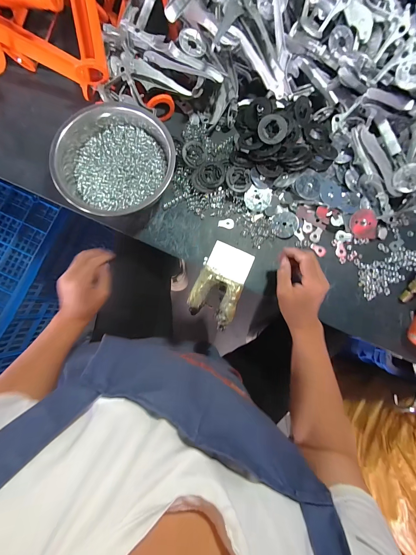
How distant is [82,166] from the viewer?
1.355ft

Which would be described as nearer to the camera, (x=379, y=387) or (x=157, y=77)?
(x=157, y=77)

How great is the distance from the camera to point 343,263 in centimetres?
44.1

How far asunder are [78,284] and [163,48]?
397mm

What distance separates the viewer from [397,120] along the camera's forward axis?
45.6 centimetres

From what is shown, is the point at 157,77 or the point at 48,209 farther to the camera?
the point at 48,209

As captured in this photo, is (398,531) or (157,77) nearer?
(157,77)

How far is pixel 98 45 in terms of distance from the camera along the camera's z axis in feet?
1.258

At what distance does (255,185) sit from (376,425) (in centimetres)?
59.9

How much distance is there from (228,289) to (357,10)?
1.483 feet

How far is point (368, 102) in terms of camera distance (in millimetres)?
392

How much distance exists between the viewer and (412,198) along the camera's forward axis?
1.375ft

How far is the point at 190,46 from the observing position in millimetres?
391

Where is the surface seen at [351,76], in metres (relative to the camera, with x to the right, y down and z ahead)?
(0.242, -0.338, 0.412)

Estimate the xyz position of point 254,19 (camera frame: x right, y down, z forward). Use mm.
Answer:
(72, -401, 381)

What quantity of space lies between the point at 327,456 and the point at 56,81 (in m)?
0.797

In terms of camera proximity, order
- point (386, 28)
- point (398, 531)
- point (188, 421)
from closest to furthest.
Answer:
1. point (188, 421)
2. point (386, 28)
3. point (398, 531)

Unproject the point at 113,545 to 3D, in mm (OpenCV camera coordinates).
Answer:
(-56, 159, 145)

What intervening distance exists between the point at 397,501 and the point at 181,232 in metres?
0.690

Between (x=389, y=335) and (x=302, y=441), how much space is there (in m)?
0.234

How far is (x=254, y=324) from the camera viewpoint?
979 millimetres

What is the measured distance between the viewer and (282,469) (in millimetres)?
257

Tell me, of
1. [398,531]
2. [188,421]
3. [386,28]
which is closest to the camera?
[188,421]
